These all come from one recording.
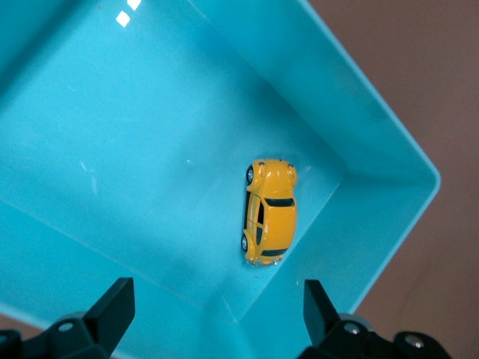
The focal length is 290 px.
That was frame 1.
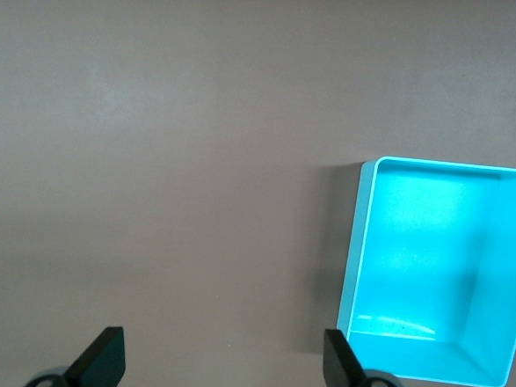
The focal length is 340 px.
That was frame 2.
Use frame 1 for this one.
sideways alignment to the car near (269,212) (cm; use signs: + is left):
-3.8
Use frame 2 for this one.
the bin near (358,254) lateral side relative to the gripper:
right
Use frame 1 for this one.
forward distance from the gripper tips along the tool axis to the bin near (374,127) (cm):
8.7
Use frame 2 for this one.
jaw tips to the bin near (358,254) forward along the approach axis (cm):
32.8
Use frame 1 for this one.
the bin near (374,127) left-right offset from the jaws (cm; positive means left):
-12.3
